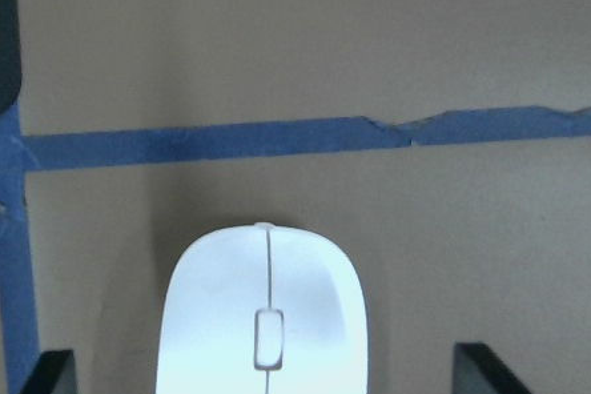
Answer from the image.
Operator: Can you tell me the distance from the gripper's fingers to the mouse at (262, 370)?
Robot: 0.006 m
